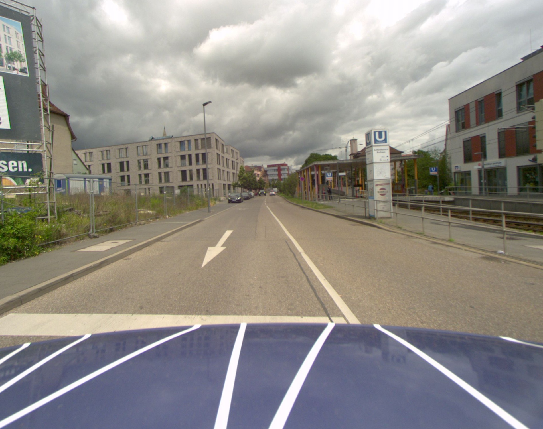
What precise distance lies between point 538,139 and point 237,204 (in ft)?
86.3

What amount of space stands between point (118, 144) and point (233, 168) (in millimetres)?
29946

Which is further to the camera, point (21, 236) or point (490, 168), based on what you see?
point (490, 168)

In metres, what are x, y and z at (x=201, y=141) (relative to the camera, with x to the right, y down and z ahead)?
(-15.62, -15.94, 54.38)

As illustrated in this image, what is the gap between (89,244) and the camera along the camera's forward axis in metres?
7.82

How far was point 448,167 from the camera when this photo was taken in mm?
51473

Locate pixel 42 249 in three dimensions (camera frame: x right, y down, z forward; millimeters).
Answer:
(-6180, 954, 6428)

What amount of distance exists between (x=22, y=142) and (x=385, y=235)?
12.4 meters

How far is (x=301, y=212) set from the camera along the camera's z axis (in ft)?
66.7

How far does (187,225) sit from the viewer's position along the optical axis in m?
12.2

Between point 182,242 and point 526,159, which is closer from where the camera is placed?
point 182,242

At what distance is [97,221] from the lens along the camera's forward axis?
373 inches

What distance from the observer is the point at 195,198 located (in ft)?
94.1

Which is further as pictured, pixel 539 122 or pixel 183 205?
pixel 183 205

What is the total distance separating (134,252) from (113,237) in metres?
3.14

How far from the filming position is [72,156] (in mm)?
26705

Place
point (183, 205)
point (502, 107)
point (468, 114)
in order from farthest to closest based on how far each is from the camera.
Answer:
point (468, 114)
point (502, 107)
point (183, 205)

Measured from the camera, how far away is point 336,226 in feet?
40.9

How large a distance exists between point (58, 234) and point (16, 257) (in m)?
1.91

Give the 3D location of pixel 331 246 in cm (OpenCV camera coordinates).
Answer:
(169, 93, 798)

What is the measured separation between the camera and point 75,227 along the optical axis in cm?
818

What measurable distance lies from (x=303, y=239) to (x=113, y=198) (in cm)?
1160

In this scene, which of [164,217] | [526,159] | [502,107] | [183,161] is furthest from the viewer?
[183,161]
